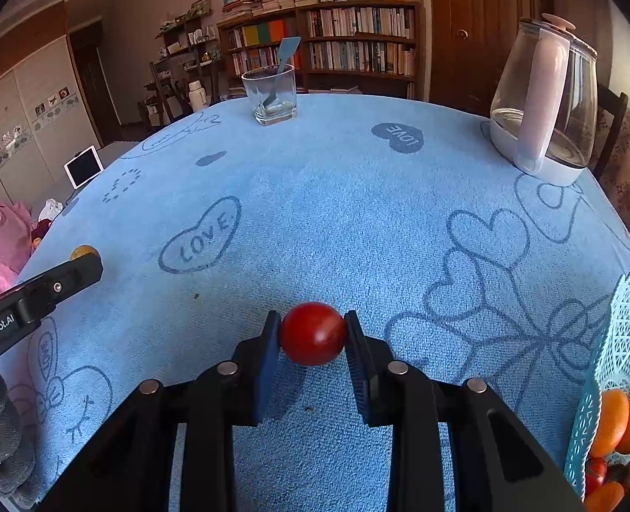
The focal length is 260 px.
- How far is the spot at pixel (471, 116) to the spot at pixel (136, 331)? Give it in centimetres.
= 48.5
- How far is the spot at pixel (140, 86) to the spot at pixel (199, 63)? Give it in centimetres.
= 215.9
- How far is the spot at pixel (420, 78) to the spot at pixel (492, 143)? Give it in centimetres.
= 151.6
